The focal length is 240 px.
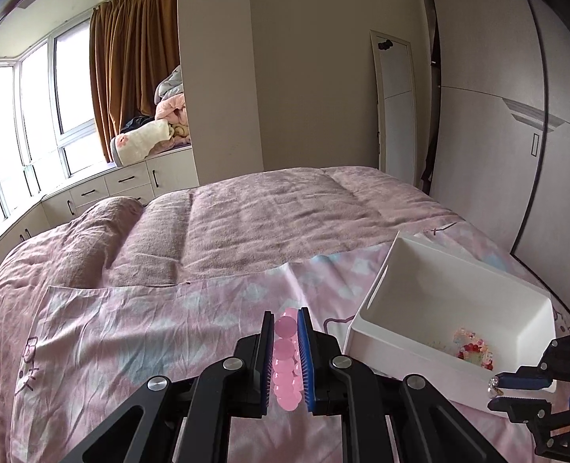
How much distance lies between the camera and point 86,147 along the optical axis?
1.642 metres

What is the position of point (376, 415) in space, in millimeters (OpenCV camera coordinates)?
(27, 51, 51)

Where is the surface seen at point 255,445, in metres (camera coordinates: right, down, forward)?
(-0.031, 0.226, 0.182)

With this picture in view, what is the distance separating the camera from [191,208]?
0.691 m

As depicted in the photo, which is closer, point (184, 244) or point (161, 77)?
point (184, 244)

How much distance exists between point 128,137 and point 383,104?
5.650ft

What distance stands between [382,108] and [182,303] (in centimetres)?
166.2

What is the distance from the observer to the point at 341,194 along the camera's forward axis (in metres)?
0.689

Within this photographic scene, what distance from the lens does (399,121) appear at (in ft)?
5.216

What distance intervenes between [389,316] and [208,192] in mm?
662

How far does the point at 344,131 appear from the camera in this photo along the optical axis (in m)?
1.470

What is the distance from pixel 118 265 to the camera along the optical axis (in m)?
0.434

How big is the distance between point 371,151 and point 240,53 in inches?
42.42

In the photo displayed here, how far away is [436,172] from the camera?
1683mm

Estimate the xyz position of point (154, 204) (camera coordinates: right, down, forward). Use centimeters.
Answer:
(-43.3, -9.8, 72.5)

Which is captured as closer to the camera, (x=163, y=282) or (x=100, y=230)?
(x=163, y=282)

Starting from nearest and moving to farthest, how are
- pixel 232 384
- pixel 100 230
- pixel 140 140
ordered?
pixel 232 384, pixel 100 230, pixel 140 140

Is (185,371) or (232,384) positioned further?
(185,371)

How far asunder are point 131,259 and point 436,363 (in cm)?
55.6

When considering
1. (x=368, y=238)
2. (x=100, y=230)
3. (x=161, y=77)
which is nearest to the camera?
(x=368, y=238)

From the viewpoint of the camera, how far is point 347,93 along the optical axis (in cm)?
135.1

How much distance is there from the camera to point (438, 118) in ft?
4.940

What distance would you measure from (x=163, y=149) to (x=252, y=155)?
0.660m
